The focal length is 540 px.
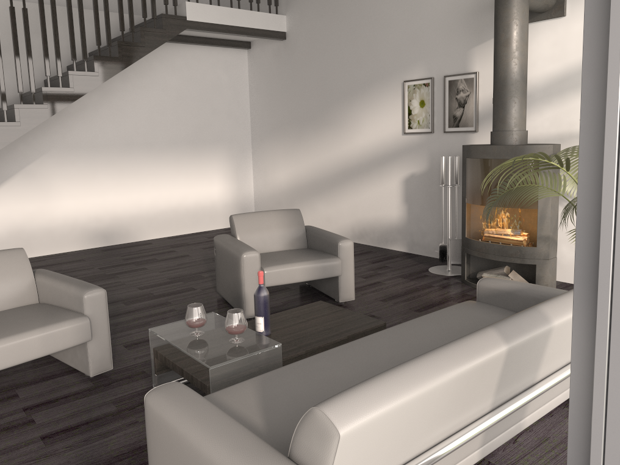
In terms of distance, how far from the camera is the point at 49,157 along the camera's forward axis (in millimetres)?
6574

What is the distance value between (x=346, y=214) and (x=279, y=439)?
5.26m

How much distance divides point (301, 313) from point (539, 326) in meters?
1.80

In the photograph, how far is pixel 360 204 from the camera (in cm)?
669

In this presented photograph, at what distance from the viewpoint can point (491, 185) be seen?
443 cm

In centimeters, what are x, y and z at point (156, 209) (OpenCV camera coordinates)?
(-214, -33, 753)

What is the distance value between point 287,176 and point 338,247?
367 cm

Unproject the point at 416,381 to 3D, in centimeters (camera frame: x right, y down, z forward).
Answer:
(29, 40, 148)

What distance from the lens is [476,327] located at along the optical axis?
2655mm

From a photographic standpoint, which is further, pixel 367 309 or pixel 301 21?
pixel 301 21

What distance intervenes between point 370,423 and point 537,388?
37.4 inches

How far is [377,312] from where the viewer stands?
4.18 metres

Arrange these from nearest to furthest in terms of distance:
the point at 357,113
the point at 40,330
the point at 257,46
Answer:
the point at 40,330, the point at 357,113, the point at 257,46

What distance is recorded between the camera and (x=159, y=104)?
7367mm

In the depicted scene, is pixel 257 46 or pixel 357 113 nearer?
pixel 357 113

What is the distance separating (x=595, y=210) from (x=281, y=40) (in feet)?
22.0

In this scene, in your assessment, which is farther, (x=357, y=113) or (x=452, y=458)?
(x=357, y=113)

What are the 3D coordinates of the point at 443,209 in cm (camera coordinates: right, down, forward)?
(129, -23, 521)

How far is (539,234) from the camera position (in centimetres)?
428

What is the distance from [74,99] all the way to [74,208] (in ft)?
5.35

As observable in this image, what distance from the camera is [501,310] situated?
9.51ft

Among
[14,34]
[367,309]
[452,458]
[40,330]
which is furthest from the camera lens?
[14,34]

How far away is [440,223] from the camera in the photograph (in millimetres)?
5798
